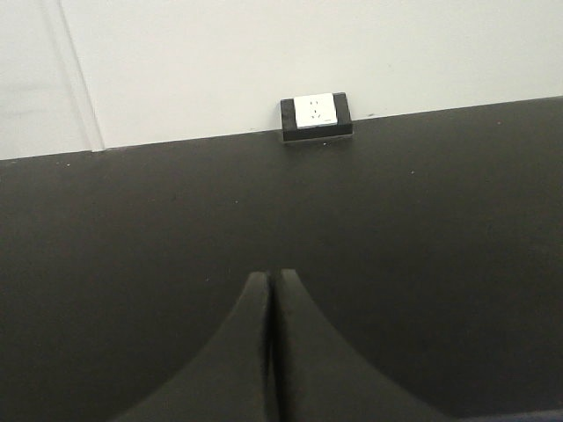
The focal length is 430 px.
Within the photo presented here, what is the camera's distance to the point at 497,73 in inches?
36.68

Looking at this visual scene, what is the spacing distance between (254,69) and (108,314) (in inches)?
24.36

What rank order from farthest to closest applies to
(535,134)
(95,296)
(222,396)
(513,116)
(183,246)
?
(513,116), (535,134), (183,246), (95,296), (222,396)

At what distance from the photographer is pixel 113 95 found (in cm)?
95.2

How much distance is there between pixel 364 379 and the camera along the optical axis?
67mm

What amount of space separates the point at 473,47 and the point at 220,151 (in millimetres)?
576

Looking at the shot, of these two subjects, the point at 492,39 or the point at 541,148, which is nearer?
the point at 541,148

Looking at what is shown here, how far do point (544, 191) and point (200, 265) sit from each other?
1.597 ft

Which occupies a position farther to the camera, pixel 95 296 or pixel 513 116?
pixel 513 116

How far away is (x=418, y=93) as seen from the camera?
0.950 meters

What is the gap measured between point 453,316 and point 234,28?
0.705 m

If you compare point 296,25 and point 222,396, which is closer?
point 222,396

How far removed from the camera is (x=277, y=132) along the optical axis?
0.966 m

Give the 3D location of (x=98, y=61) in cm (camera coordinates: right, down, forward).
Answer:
(-36.9, -27.9, 91.8)

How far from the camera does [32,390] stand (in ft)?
1.304

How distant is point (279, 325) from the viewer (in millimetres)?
95

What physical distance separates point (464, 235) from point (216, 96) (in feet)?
2.017

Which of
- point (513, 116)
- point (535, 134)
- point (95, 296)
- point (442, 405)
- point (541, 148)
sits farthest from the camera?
point (513, 116)

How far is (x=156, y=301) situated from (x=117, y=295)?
0.054 metres

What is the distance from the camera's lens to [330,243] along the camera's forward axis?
55.4 cm

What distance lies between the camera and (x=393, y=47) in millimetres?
905

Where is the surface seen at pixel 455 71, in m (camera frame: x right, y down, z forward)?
(0.396, -0.260, 0.929)

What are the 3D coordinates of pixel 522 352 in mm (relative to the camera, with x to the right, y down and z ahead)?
(218, 140, 374)
